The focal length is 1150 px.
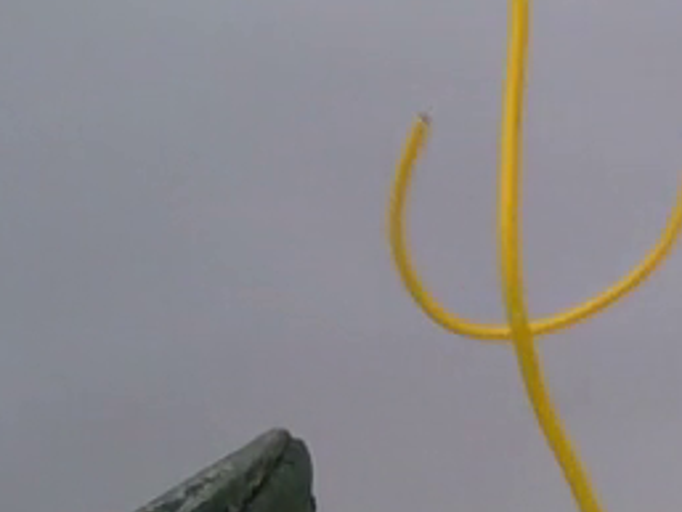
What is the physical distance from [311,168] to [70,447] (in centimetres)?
20.6

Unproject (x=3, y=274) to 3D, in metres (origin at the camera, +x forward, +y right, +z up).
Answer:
(0.648, -0.168, -0.011)

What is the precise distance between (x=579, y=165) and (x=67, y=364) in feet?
0.970

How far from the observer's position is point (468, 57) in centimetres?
60.8

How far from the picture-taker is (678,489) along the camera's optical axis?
67.5 centimetres

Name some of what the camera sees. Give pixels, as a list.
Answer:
- yellow cable (516, 319)

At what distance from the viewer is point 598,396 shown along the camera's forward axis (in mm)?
660

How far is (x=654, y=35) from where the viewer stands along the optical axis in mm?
602

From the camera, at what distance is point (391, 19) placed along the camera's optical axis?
0.605m

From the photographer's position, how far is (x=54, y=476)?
68.1 centimetres

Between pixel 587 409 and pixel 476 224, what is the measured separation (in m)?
0.131

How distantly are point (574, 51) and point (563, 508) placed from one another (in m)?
0.272

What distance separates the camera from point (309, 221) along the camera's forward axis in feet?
2.086

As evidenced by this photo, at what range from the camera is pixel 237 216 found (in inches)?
25.04

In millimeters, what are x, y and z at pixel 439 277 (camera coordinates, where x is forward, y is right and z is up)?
(642, 56, -12)
